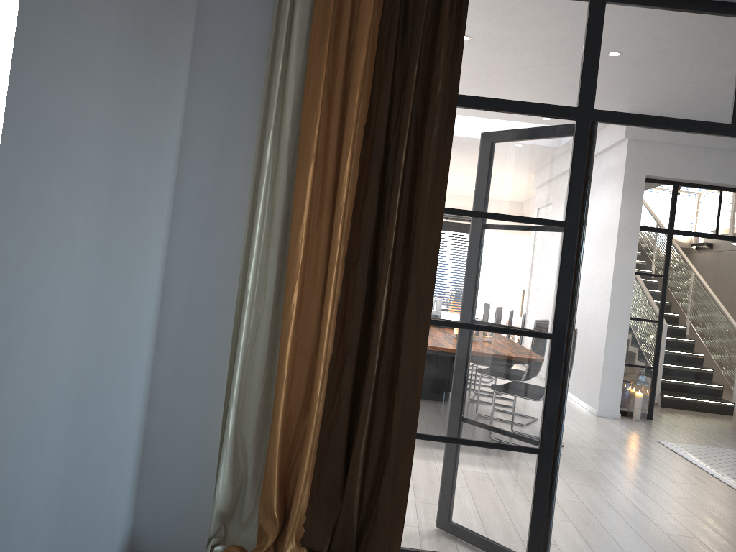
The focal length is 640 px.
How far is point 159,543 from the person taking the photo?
2710 mm

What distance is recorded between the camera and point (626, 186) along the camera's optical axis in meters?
7.04

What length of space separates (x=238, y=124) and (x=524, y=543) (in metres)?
2.26

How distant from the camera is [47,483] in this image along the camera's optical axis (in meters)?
1.93

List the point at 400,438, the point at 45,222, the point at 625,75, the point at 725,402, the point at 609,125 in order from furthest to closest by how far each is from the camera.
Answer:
the point at 725,402 > the point at 609,125 > the point at 625,75 > the point at 400,438 > the point at 45,222

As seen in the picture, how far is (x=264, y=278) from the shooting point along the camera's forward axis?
265 cm

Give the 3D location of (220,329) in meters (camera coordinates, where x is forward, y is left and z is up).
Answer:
(2.72, 0.63, -0.30)

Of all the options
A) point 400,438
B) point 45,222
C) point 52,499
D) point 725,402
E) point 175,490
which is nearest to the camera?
point 45,222

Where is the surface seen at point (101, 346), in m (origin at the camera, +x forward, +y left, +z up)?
(2.20, 0.92, -0.30)

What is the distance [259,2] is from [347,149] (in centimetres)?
77

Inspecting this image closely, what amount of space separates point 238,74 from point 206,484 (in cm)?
176

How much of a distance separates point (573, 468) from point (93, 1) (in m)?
4.41

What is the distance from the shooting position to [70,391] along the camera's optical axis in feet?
6.57

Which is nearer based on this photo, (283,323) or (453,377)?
(283,323)

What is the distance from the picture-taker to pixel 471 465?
2.90 metres

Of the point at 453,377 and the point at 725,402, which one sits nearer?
the point at 453,377

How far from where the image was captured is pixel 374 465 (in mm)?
2554

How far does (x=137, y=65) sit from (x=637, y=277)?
6.36m

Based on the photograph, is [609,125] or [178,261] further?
[609,125]

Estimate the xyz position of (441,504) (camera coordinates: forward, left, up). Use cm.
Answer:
(290, -33, -112)

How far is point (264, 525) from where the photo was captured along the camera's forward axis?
2530 millimetres

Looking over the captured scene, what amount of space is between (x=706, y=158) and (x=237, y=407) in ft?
20.9

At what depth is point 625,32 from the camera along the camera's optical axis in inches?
115
